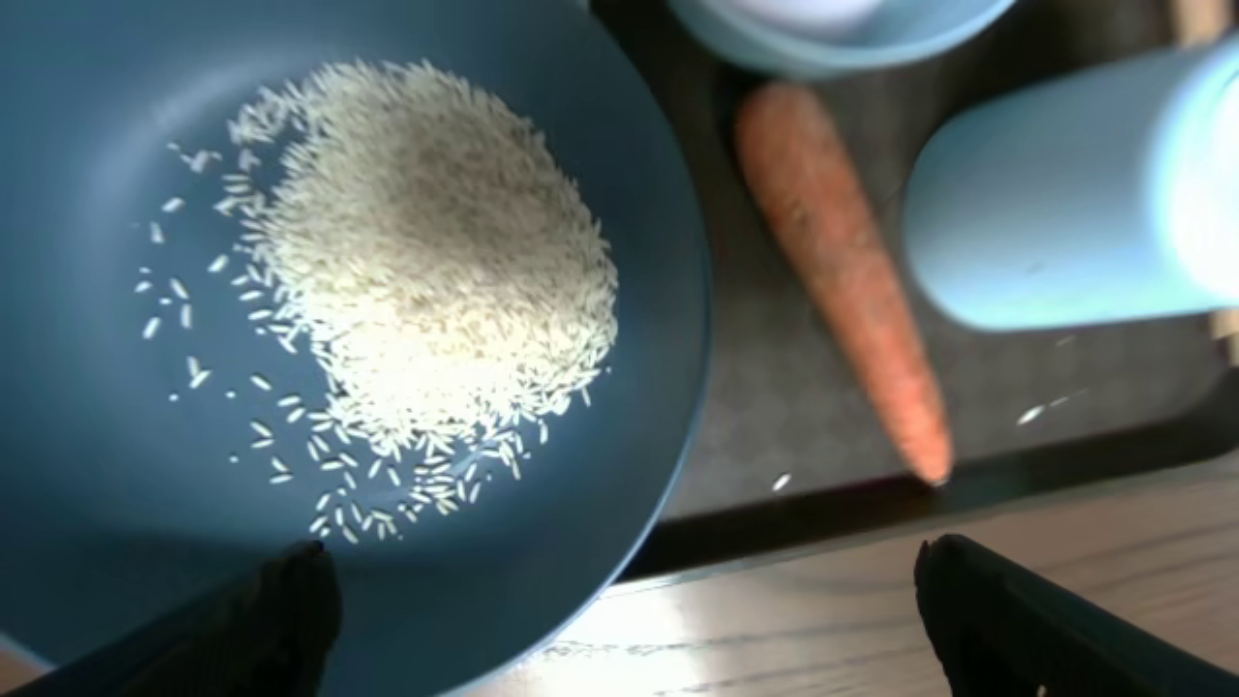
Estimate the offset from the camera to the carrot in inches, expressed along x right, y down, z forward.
[1.8, -2.2, 6.8]
